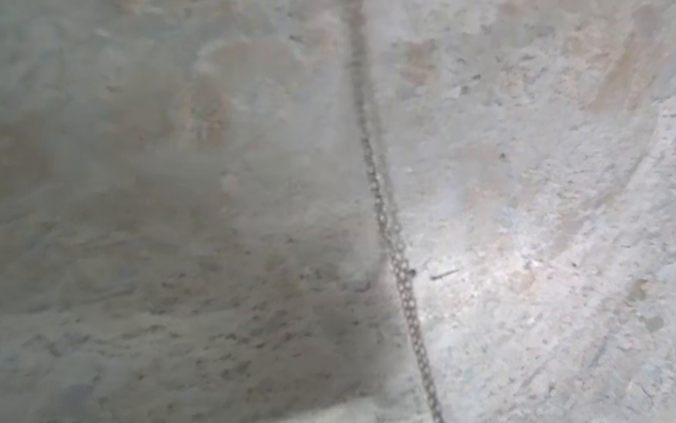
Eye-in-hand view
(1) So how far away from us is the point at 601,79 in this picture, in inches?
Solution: In camera coordinates, the point at 601,79 has a depth of 3.9 in.
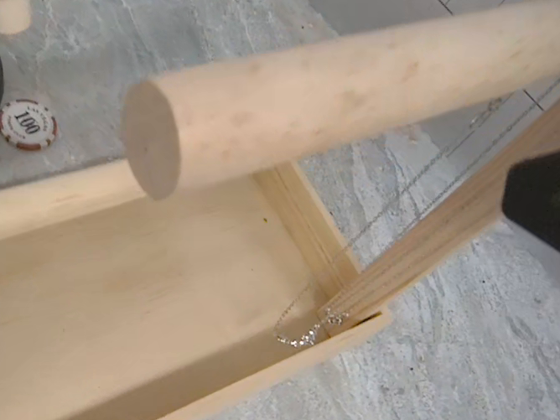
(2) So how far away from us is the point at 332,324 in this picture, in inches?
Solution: In camera coordinates, the point at 332,324 has a depth of 15.1 in.
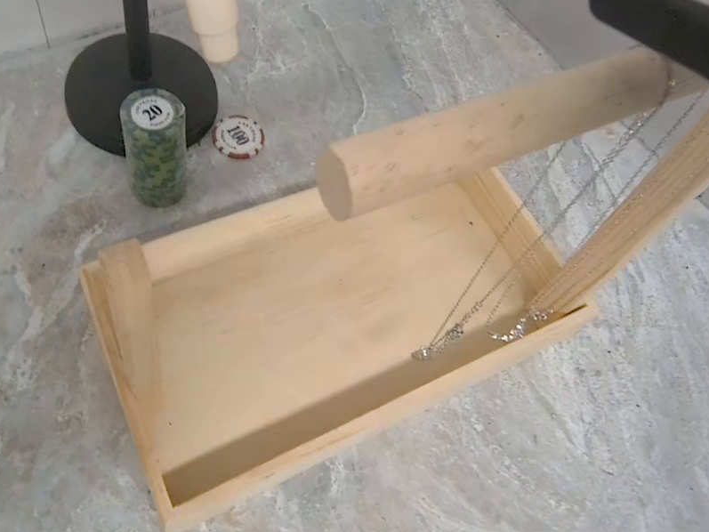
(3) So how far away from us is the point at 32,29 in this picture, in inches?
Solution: In camera coordinates, the point at 32,29 has a depth of 17.7 in.
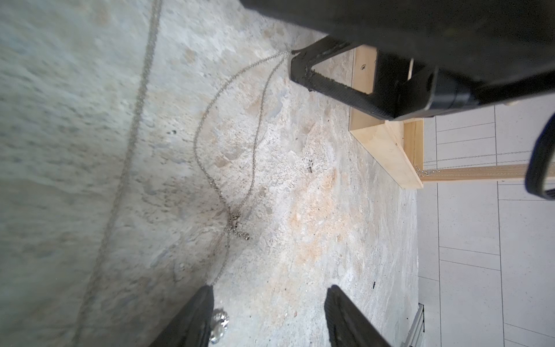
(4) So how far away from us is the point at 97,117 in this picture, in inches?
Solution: In camera coordinates, the point at 97,117 has a depth of 2.7 in.
